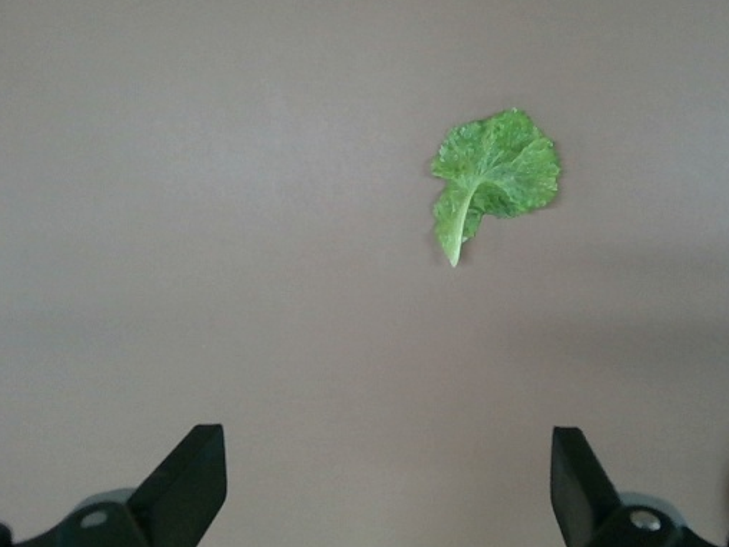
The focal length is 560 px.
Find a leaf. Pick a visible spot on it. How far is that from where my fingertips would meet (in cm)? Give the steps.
Where the fingertips would meet: pixel (387, 457), depth ≈ 16.4 cm
Leaf: pixel (496, 162), depth ≈ 57.7 cm
Ahead = object depth − fingertip depth = 57.7 − 16.4 = 41.3 cm
Right of the fingertips ≈ 8.7 cm
Down from the fingertips ≈ -15.1 cm
Total distance = √(ahead² + right² + down²) = √(41.3² + 8.7² + (-15.1)²) = 44.8 cm
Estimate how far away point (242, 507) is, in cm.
64.6
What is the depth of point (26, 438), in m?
0.66
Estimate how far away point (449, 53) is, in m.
0.58
